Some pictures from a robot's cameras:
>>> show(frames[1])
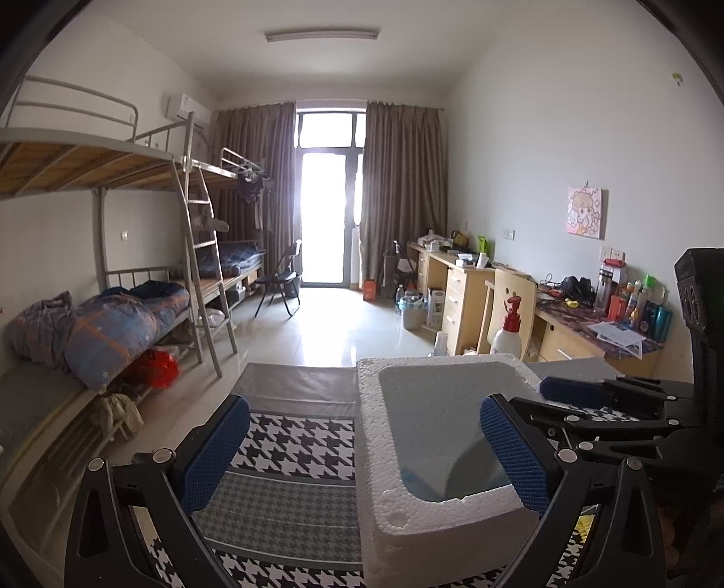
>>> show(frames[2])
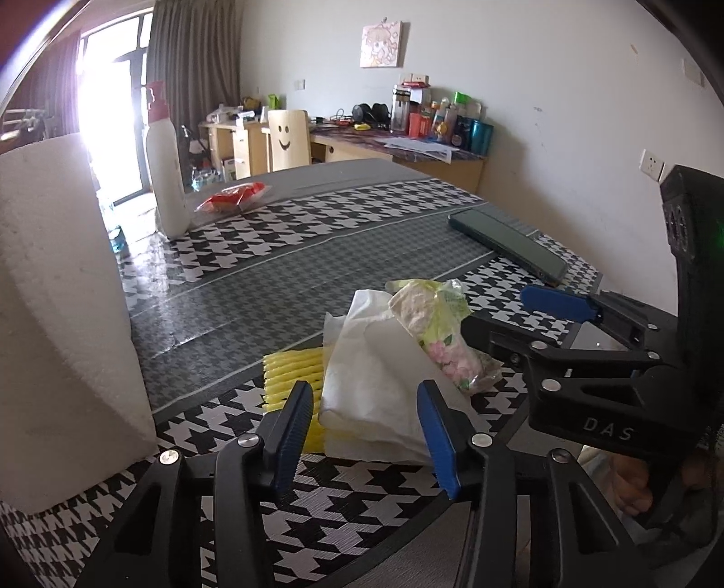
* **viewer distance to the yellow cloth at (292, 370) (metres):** 0.14
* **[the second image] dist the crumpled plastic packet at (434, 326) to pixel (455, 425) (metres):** 0.08
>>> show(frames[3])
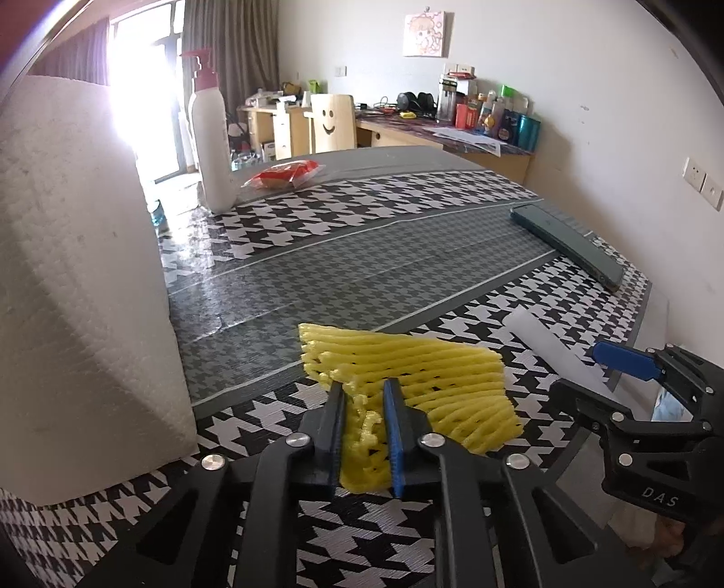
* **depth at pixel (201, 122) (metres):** 0.19
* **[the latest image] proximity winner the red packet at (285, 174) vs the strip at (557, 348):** strip
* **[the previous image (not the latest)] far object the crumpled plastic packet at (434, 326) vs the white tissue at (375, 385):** crumpled plastic packet
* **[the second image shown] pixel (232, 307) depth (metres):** 0.20
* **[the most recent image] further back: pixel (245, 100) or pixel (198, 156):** pixel (245, 100)
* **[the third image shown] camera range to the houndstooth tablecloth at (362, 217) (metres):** 0.26
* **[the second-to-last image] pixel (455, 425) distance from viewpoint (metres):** 0.08
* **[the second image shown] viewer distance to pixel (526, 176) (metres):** 0.87
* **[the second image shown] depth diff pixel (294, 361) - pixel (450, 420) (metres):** 0.06
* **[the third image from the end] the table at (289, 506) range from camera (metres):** 0.25
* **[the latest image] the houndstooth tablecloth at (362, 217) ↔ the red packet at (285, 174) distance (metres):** 0.13
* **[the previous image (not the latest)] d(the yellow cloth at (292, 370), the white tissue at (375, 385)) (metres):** 0.05
